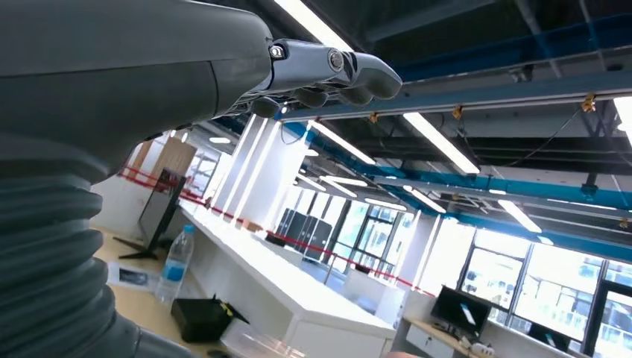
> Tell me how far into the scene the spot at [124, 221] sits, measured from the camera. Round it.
Roughly 130 centimetres from the viewpoint.
